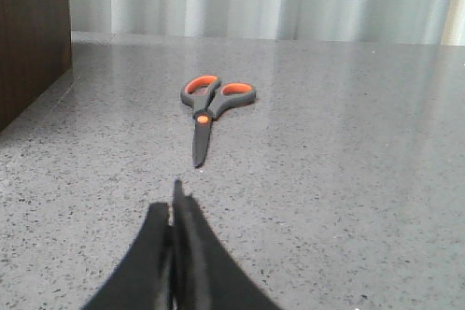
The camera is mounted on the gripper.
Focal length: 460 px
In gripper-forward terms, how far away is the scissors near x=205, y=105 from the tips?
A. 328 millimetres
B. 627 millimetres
A
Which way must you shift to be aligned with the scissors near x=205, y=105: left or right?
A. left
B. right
B
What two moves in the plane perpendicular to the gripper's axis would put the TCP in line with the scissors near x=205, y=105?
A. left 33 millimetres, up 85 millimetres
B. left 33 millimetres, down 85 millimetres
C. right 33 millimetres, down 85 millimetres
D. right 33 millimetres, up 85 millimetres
C
